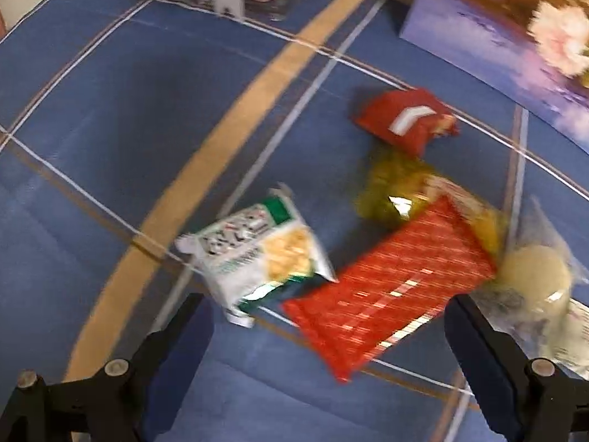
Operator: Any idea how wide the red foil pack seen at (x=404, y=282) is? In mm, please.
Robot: 54mm.
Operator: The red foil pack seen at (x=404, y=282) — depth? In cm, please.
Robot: 19.4cm.
